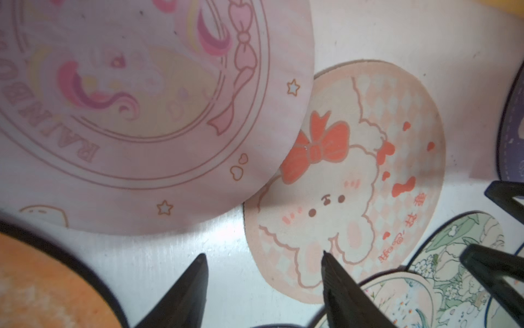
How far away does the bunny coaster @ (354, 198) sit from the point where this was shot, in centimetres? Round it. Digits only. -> 14
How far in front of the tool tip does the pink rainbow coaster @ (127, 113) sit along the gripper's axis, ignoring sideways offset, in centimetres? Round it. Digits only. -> 3
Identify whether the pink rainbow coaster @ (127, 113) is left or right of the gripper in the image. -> left
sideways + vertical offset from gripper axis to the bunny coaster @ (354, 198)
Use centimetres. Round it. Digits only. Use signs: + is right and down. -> (7, 0)
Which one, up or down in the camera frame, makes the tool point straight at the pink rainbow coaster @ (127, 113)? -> up
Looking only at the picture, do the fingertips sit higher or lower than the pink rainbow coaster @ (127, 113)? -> lower
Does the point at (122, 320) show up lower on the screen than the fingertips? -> yes
